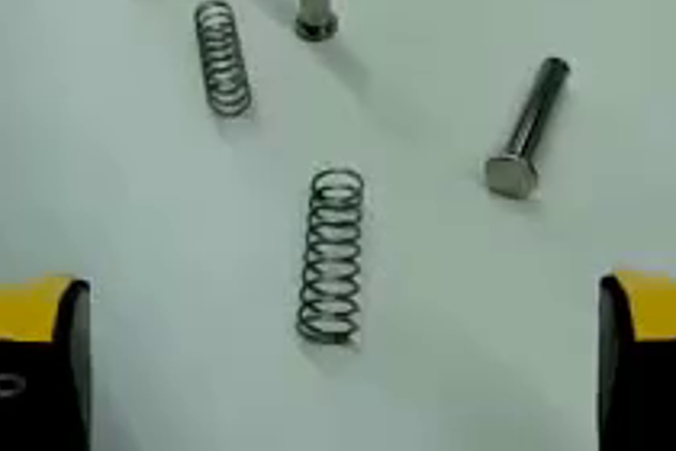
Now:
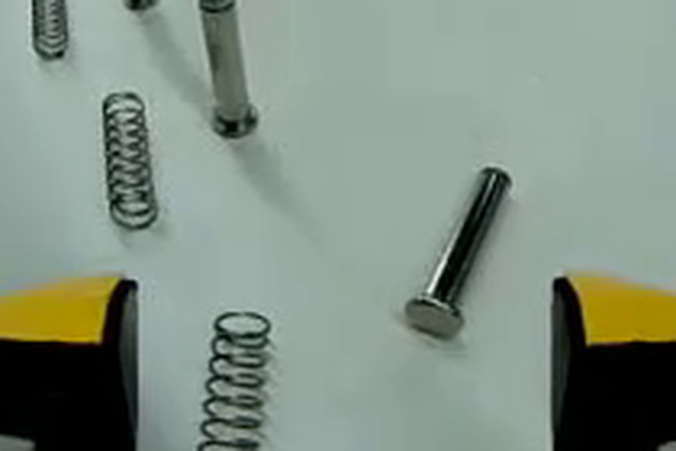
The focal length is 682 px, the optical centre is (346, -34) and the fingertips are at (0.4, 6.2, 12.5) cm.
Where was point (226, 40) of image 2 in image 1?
out of view
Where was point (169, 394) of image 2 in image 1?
[264, 259]
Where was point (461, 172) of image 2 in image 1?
[529, 62]
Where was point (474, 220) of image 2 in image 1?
[541, 102]
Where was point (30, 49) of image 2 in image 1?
out of view
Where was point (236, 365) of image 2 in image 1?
[335, 216]
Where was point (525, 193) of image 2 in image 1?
[582, 88]
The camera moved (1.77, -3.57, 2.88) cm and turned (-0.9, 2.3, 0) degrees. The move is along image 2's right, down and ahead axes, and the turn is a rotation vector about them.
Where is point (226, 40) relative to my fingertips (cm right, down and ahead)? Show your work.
Same point in image 1: out of view, so can't triangulate
Estimated depth ≈ 21.2 cm
Right of the camera = (x - centre x) * depth / focal length = (226 - 346) * 21.2 / 682 = -3.7 cm
Down from the camera = (y - centre y) * depth / focal length = (40 - (-34)) * 21.2 / 682 = 2.3 cm
From the fingertips = (right, down, depth) - fingertips = (-3.7, 2.3, 21.2) - (0.4, 6.2, 12.5) = (-4.1, -3.9, 8.7) cm
If I closed now, would that point be between the fingertips? no
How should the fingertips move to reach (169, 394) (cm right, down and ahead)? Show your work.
Same point in image 1: (264, 259)
Lens distortion: too large to triangulate
Estimated depth ≈ 15.2 cm
Right of the camera ≈ -4.8 cm
Down from the camera ≈ 11.4 cm
From the fingertips = (right, down, depth) - fingertips = (-4.8, 11.4, 15.2) - (0.4, 6.2, 12.5) = (-5.2, 5.2, 2.7) cm
If I closed now, would that point be between the fingertips? no
